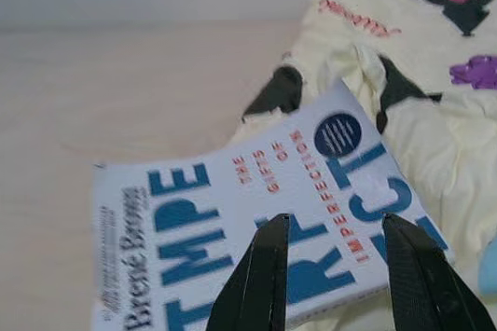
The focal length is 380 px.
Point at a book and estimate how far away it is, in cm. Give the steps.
Pixel: (177, 221)
Edges: (96, 283), (398, 169)
Apparent span = sqrt((398 - 96)^2 + (283 - 169)^2) = 323 px
True span ≈ 19.3 cm
Depth = focal length * true span / apparent span = 380 * 19.3 / 323 = 22.7 cm
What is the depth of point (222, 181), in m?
0.264
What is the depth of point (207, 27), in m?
0.859
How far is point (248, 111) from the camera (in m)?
0.426
